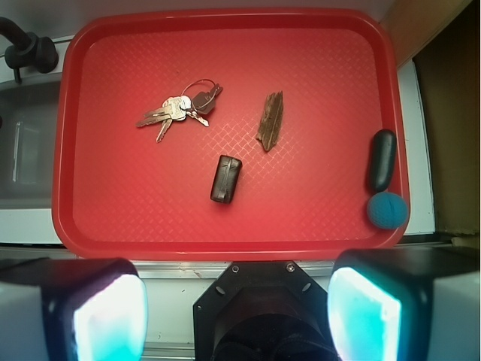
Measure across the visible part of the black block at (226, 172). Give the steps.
True size ≈ 5.0 cm
Endpoints: (219, 201), (231, 157)
Size in pixels = √((231 - 219)² + (201 - 157)²) = 46 px
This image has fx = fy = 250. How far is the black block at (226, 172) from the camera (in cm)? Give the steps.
Distance = focal length × true size / size in pixels = 250 × 5.0 / 46 = 27.2 cm
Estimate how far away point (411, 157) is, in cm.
30.0
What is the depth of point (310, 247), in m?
0.281
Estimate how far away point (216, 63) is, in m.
0.316
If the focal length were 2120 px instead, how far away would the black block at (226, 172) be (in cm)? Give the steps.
Distance = focal length × true size / size in pixels = 2120 × 5.0 / 46 = 230.4 cm
